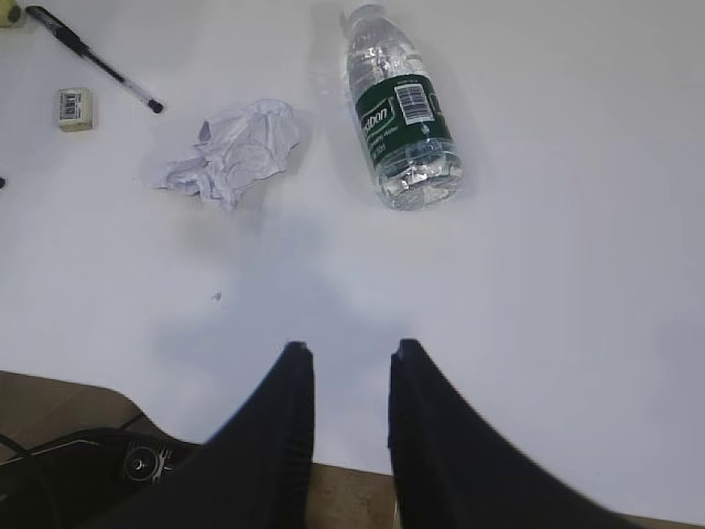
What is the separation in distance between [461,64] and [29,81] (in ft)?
1.17

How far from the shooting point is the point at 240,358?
14.89 inches

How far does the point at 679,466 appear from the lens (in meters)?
0.37

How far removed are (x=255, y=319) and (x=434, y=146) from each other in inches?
6.94

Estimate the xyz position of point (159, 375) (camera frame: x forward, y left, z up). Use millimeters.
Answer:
(373, 134, -90)

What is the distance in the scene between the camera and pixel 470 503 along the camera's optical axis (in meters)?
0.06

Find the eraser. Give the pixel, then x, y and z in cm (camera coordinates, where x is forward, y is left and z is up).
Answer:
(73, 108), at (42.1, 21.8, 10.5)

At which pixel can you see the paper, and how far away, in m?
(234,149), 0.377 m

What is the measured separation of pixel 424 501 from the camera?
0.256ft

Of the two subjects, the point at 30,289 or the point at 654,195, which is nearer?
the point at 30,289

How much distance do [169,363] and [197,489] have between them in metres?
0.33

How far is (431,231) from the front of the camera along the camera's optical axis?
414 mm

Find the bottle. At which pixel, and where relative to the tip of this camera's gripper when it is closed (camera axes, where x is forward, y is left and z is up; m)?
[402, 110], offset (0.259, -0.035, 0.119)

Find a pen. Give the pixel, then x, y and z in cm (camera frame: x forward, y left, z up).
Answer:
(94, 57), at (44.7, 21.4, 15.3)

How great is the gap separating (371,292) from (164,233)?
161mm

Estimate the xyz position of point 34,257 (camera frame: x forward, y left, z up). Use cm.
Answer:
(39.5, 23.2, -1.0)

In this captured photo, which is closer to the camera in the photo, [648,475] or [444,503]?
[444,503]

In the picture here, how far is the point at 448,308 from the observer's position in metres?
0.40

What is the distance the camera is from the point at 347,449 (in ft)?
1.19

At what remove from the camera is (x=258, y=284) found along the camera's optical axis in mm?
395

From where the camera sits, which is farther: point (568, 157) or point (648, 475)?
point (568, 157)
